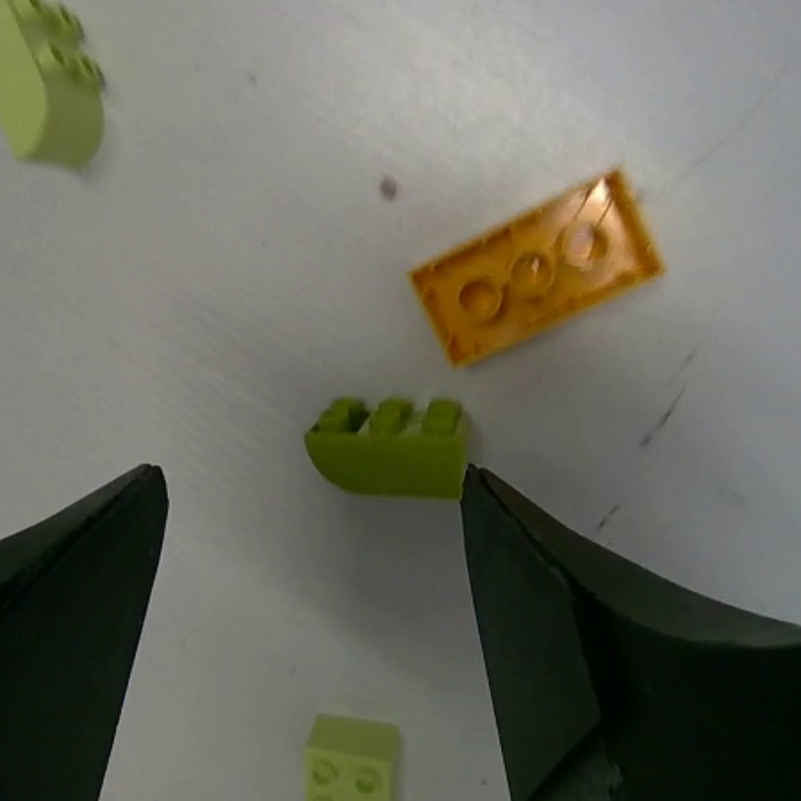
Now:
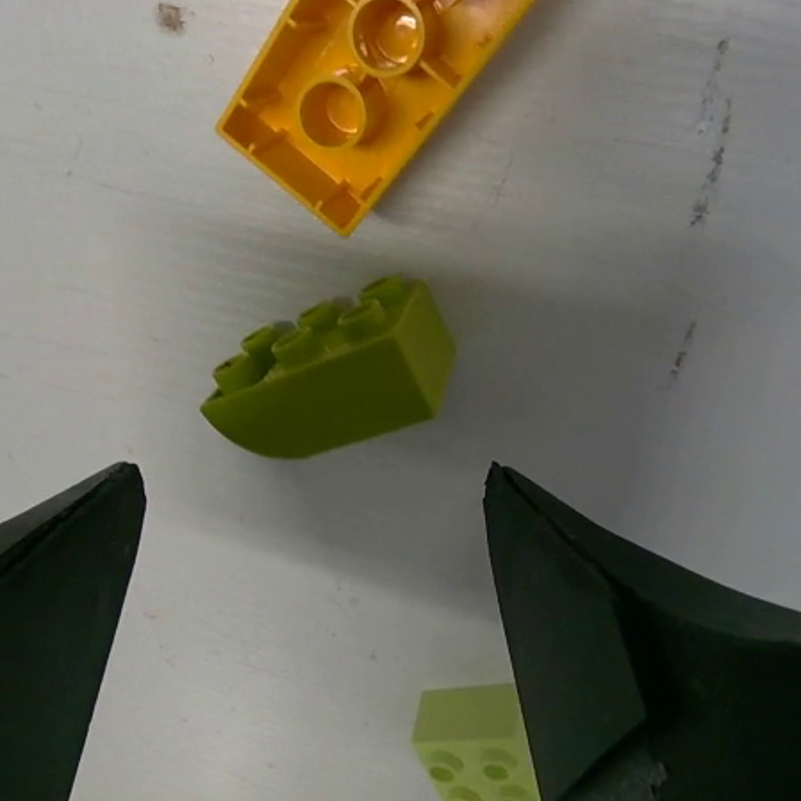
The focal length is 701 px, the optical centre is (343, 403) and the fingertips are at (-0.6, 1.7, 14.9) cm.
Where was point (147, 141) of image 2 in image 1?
[331, 248]
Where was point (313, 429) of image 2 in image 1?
[375, 477]
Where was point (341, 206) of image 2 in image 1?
[454, 349]
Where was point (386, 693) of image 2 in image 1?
[290, 703]
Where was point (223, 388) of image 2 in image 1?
[322, 426]
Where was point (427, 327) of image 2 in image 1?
[464, 443]
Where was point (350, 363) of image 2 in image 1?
[420, 445]
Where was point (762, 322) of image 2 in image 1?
[657, 519]
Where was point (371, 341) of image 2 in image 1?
[438, 437]
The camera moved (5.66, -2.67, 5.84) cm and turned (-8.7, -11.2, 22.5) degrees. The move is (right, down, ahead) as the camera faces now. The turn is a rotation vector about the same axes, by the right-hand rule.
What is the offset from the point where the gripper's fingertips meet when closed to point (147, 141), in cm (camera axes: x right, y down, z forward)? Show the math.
Same point in image 1: (331, 248)
Lens distortion: small
Without the rotation = (331, 248) rotated by (8.7, 11.2, -22.5) degrees = (385, 123)
Parallax in x = 385 - 147 = 238 px
Pixels from centre = 385 - 343 = 42 px
Depth = (focal length * move right - pixels from centre * move ahead) / parallax = (701 * 5.66 - 42 * 5.84) / 238 = (3967.66 - 245.28) / 238 = 3722.38 / 238 = 15.6 cm
Right of the camera = (x - centre x) * depth / focal length = (147 - 343) * 15.6 / 701 = -4.4 cm
Down from the camera = (y - centre y) * depth / focal length = (141 - 403) * 15.6 / 701 = -5.8 cm
Offset = (right, down, depth) - fingertips = (-4.4, -5.8, 15.6) - (-0.6, 1.7, 14.9) = (-3.8, -7.5, 0.7) cm
Between the fingers? no
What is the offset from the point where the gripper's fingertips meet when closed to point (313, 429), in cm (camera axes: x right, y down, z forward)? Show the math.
Same point in image 1: (375, 477)
Lens distortion: small
Without the rotation = (375, 477) rotated by (8.7, 11.2, -22.5) degrees = (518, 328)
Parallax in x = 518 - 313 = 205 px
Pixels from centre = 518 - 343 = 175 px
Depth = (focal length * move right - pixels from centre * move ahead) / parallax = (701 * 5.66 - 175 * 5.84) / 205 = (3967.66 - 1022) / 205 = 2945.66 / 205 = 14.4 cm
Right of the camera = (x - centre x) * depth / focal length = (313 - 343) * 14.4 / 701 = -0.6 cm
Down from the camera = (y - centre y) * depth / focal length = (429 - 403) * 14.4 / 701 = 0.5 cm
Offset = (right, down, depth) - fingertips = (-0.6, 0.5, 14.4) - (-0.6, 1.7, 14.9) = (0.0, -1.2, -0.5) cm
Between the fingers? maybe
